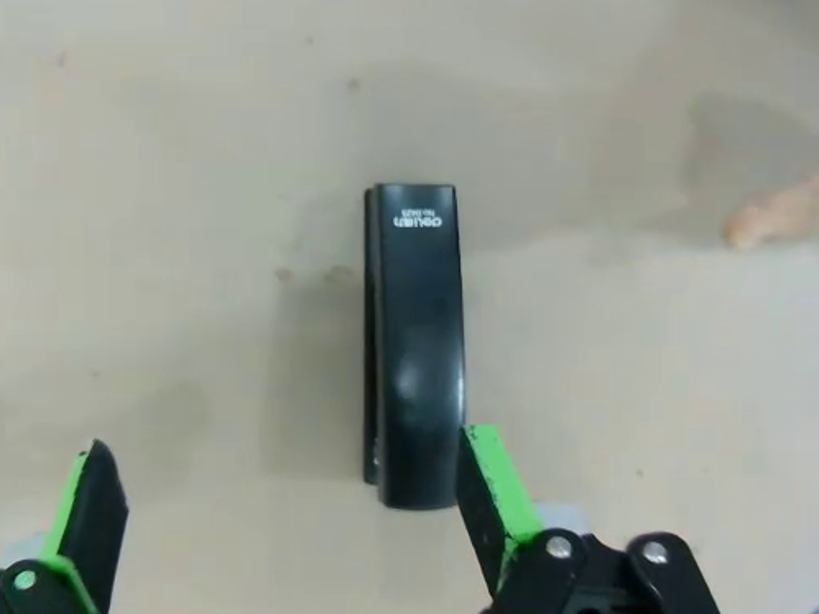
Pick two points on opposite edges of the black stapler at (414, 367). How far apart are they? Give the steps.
Real size ≈ 10.9 cm
Edges: (414, 185), (414, 509)
Size in the image = 509 − 185 = 324 px
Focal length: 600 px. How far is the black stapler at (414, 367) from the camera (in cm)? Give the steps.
Distance from the camera = focal length × real size / size in the image = 600 × 10.9 / 324 = 20.2 cm
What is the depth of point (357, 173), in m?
0.232
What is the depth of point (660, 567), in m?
0.087
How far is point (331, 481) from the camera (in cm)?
23.8
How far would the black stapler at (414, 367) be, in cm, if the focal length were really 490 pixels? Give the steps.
Distance from the camera = focal length × real size / size in the image = 490 × 10.9 / 324 = 16.5 cm
